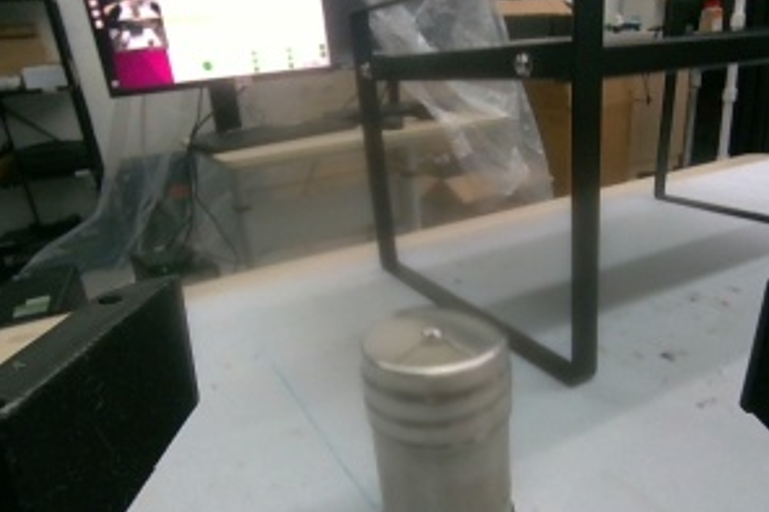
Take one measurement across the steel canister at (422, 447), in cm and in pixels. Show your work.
Real size: about 3.7 cm
Edges: (375, 449), (507, 445)
Size in pixels = sqrt((507 - 375)^2 + (449 - 445)^2) = 132 px
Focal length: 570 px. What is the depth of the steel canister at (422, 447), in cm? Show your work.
Depth = focal length * real size / size in pixels = 570 * 3.7 / 132 = 16.0 cm
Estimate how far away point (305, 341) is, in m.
0.33
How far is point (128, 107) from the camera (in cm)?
193.3
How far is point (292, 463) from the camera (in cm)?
23.3
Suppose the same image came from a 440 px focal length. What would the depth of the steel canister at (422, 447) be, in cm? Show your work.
Depth = focal length * real size / size in pixels = 440 * 3.7 / 132 = 12.3 cm
